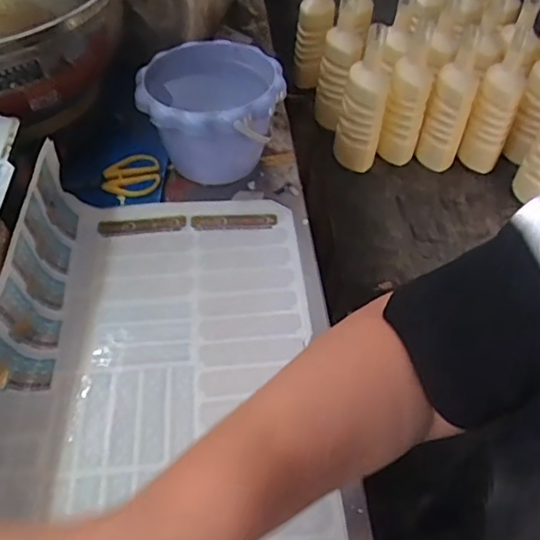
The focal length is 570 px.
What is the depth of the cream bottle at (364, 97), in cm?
102.9
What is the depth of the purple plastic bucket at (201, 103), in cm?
65.6
